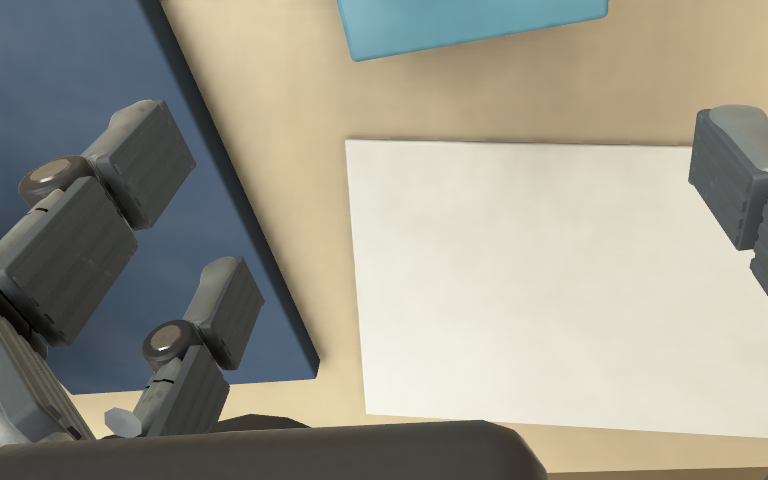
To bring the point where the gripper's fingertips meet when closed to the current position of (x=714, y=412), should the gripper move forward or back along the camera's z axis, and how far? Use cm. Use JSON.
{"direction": "forward", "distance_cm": 20.7}

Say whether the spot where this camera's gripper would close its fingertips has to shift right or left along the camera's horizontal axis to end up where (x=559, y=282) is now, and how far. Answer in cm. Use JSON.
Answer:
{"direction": "right", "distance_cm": 8.0}

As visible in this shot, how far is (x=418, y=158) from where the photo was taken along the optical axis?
25.7 cm

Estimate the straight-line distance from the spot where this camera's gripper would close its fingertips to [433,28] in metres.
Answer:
0.05

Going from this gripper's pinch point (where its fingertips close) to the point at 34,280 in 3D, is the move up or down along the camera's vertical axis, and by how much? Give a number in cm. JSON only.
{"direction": "down", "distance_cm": 2.3}

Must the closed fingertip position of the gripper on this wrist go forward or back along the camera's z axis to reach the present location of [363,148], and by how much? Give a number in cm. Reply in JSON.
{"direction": "forward", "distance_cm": 10.3}

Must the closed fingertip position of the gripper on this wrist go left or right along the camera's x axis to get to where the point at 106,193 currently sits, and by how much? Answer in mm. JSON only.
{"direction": "left", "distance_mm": 77}

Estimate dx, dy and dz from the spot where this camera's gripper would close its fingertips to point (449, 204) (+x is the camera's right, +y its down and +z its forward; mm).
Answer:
(18, -1, 119)

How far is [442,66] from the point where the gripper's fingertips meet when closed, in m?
0.10

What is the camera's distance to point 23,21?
0.22m

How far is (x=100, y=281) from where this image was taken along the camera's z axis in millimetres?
114

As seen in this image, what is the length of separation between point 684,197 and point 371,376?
21.3cm

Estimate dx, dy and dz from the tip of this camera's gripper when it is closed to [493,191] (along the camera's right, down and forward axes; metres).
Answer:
(0.038, -0.007, 0.112)

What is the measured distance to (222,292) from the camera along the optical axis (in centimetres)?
16.3

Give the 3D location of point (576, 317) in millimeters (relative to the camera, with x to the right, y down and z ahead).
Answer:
(109, 44, 315)

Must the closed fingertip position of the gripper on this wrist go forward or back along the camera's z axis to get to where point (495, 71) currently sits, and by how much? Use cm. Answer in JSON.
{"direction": "forward", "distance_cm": 7.8}

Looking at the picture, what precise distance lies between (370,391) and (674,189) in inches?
8.85

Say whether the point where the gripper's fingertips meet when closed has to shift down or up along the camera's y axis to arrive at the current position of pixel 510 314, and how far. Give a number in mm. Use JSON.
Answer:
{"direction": "down", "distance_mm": 59}

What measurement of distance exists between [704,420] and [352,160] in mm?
294

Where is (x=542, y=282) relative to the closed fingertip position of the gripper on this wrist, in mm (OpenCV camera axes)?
(71, 39, 147)
